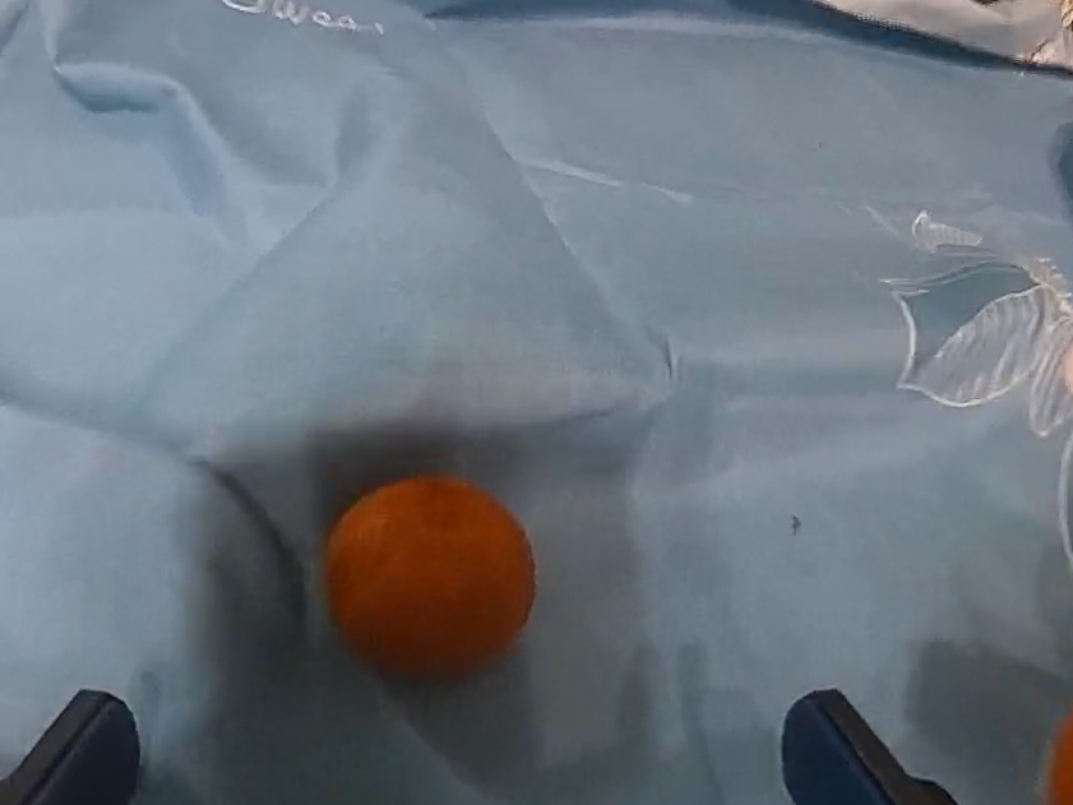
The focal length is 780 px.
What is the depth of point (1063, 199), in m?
0.328
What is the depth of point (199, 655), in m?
0.128
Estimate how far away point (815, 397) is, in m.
0.197
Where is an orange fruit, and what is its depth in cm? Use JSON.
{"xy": [430, 567], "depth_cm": 14.3}
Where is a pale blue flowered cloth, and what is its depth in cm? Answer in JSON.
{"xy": [274, 152], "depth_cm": 24.2}
